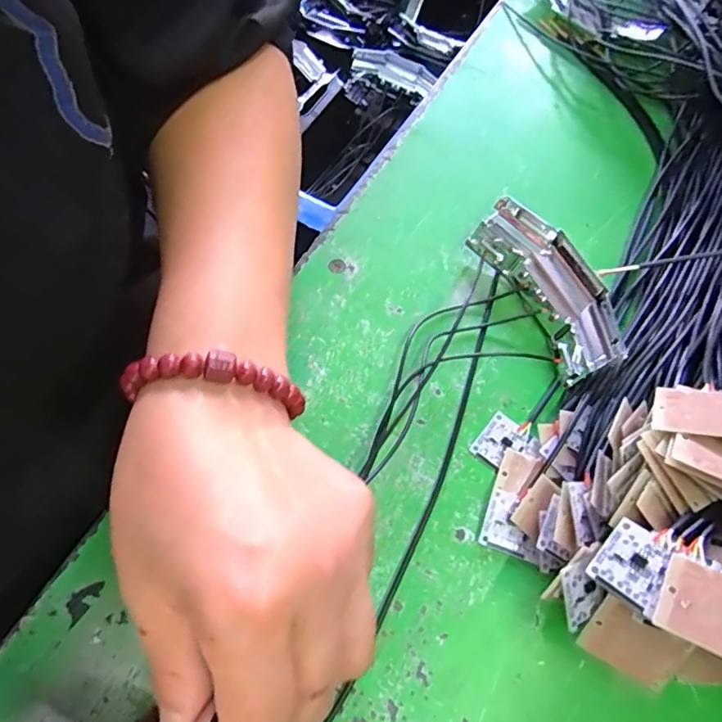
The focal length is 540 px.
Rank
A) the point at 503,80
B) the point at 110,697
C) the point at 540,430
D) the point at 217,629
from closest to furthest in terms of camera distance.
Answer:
the point at 217,629, the point at 110,697, the point at 540,430, the point at 503,80

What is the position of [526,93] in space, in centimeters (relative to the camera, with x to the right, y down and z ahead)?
(11.0, -17.8, 35.7)

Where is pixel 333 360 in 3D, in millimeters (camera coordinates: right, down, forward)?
(-14, 0, 273)

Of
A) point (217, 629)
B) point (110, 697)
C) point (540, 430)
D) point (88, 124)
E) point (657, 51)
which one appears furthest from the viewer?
point (657, 51)

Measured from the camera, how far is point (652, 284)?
0.28m

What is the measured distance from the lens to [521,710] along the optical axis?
21.2 cm

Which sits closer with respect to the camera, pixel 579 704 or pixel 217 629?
pixel 217 629

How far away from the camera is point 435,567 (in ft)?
0.76

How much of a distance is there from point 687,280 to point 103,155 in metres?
0.27

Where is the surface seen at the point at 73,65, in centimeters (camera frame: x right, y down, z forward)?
(-8.2, -8.4, 15.3)

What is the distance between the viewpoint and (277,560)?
15.1 centimetres

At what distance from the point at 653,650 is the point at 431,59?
560 millimetres

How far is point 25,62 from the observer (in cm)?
14.7

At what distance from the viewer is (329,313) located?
0.932 feet

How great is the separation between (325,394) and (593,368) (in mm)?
129

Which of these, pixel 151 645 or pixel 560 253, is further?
pixel 560 253

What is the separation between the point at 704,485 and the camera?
19.5cm

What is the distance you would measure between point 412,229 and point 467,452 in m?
0.14

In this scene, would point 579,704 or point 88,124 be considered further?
point 579,704

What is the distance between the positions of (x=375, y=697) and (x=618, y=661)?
0.09 m

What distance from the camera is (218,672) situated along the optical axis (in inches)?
5.65

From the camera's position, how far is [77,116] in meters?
0.16

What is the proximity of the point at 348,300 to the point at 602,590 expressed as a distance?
0.18m
